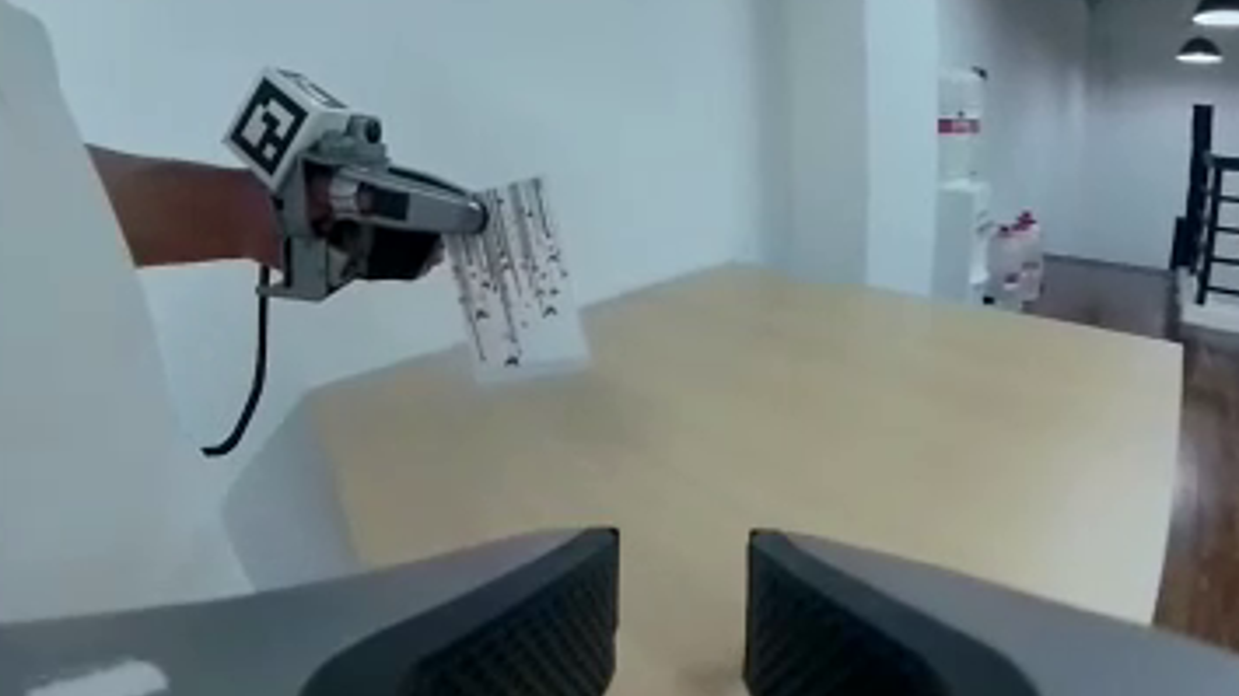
The object referred to as the card at x=516, y=292 is roughly 12.5 cm long.
